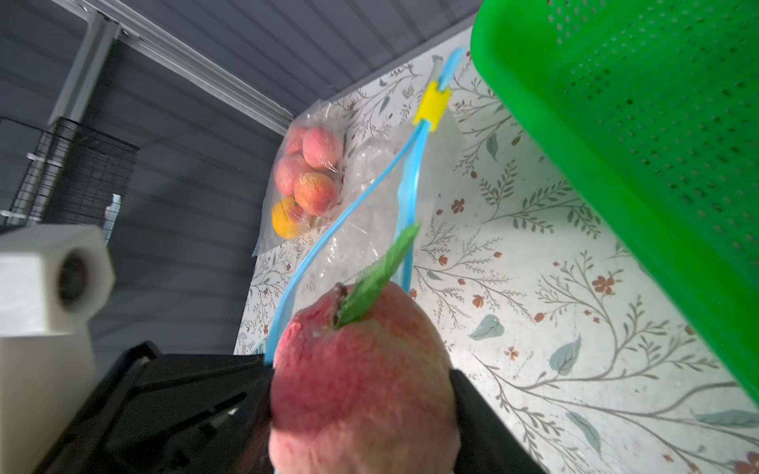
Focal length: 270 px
Tell me how wide the round pink peach seen at (322, 143) is. Report lengths in centimetres. A rough figure will do. Answer: approx. 7 cm
Find the distance between the green perforated plastic basket seen at (625, 81) and the camera. Report lengths in centimetres. A rough figure will do. Answer: approx. 22 cm
Tell me the distance from the camera to the round pink peach seen at (322, 143). Report lengths in centimetres. A rough figure will do. Answer: approx. 44 cm
